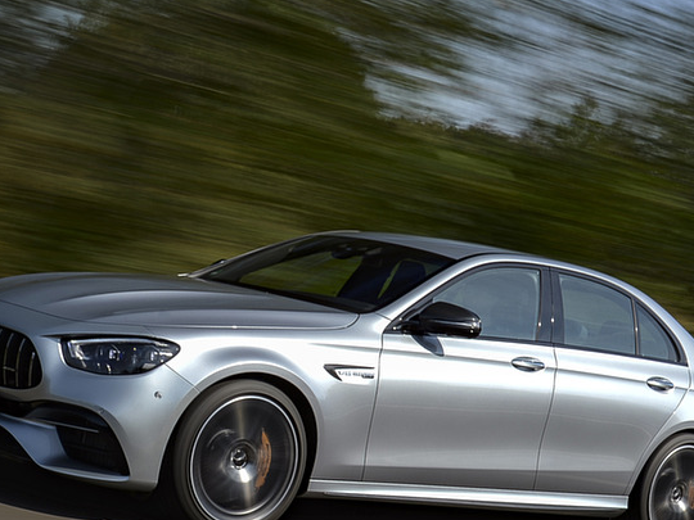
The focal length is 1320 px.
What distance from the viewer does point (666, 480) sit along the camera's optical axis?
24.7ft

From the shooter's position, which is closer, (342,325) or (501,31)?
(342,325)

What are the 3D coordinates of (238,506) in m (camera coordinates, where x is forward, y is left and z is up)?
(5.83, 0.48, -1.10)

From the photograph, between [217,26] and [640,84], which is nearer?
[217,26]

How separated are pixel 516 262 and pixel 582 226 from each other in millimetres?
7610

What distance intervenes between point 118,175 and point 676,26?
7.07 meters

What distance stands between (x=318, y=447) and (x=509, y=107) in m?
8.85

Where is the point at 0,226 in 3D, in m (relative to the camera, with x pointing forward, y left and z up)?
(11.69, 3.06, 0.29)

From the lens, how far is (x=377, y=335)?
625 centimetres

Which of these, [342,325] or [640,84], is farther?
[640,84]

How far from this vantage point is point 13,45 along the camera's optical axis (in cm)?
1206

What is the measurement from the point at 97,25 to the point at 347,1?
246 centimetres

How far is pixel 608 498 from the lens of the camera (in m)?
7.25

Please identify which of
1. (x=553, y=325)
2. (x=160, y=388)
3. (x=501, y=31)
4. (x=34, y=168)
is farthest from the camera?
(x=501, y=31)

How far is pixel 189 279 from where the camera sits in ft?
23.2

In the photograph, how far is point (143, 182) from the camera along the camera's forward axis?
12.2 m

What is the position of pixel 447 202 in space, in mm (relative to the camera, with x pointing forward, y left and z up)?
(13639, -1032, 588)

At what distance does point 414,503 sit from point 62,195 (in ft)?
21.5

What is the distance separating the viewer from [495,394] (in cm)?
661

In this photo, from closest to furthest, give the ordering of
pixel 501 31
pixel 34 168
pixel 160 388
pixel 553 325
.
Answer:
1. pixel 160 388
2. pixel 553 325
3. pixel 34 168
4. pixel 501 31

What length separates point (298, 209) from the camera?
41.9ft

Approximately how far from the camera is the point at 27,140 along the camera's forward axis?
11894 mm

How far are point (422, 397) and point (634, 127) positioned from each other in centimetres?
959
